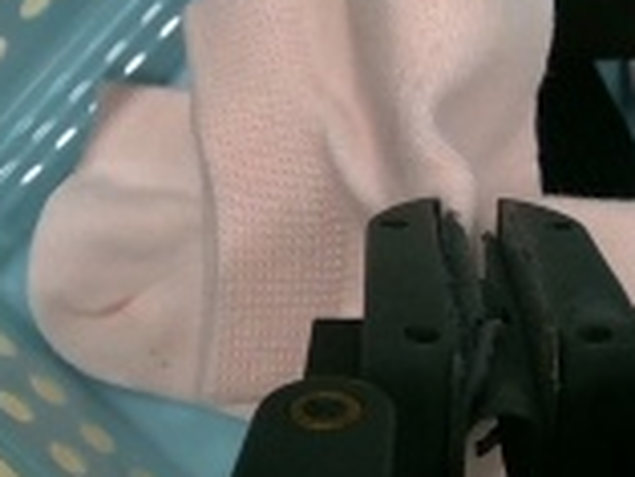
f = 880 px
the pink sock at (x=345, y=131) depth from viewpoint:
122 mm.
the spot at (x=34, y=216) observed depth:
218 mm.
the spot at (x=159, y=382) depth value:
211 mm.
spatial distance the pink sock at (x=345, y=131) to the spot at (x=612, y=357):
58 mm.
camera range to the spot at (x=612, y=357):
74 mm.
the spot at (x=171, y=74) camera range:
214 mm.
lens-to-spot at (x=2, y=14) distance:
190 mm.
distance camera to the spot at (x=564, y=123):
198 mm.
